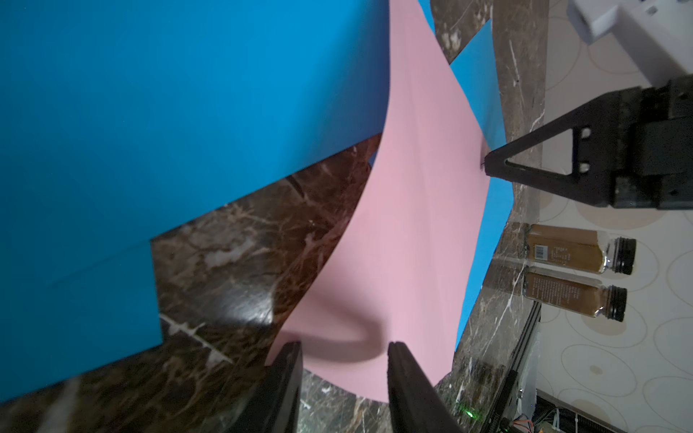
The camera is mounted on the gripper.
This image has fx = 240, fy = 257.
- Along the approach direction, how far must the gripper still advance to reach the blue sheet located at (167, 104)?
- 7 mm
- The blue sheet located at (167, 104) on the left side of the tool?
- yes
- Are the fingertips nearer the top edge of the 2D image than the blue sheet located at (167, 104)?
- no
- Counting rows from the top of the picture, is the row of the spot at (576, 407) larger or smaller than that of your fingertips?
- larger
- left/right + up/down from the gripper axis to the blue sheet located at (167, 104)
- left by 47 mm / up by 84 mm
